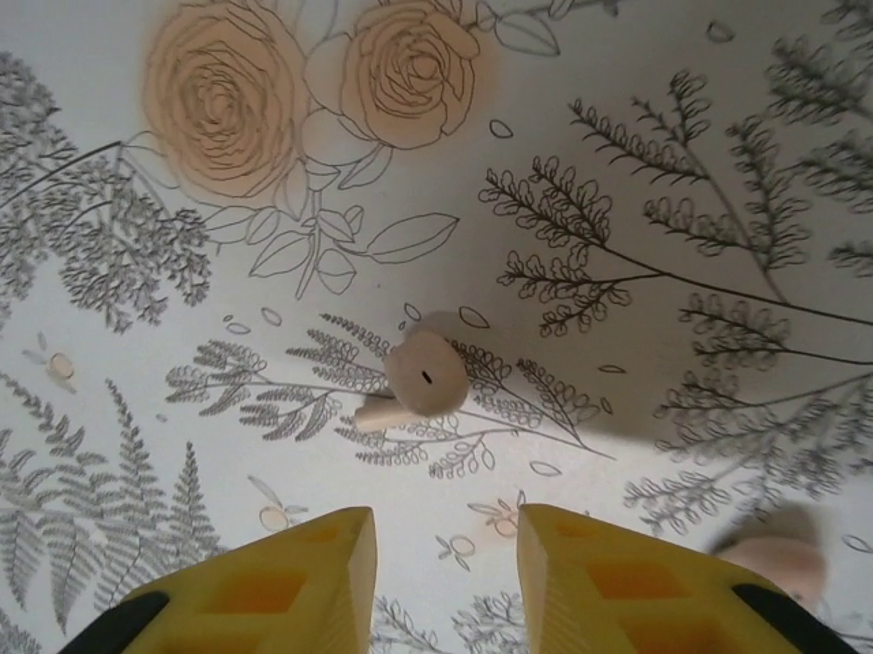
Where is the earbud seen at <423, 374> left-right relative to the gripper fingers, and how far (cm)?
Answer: 0.4cm to the left
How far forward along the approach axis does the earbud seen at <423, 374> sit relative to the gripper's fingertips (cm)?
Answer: 2.4cm
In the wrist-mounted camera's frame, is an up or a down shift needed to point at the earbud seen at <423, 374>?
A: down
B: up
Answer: B
